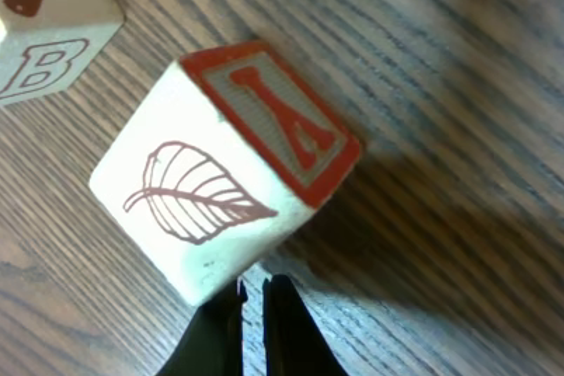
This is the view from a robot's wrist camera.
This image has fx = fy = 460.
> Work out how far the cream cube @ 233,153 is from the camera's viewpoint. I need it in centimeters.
Its depth is about 6.2 centimeters.
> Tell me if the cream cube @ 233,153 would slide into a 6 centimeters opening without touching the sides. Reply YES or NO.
YES
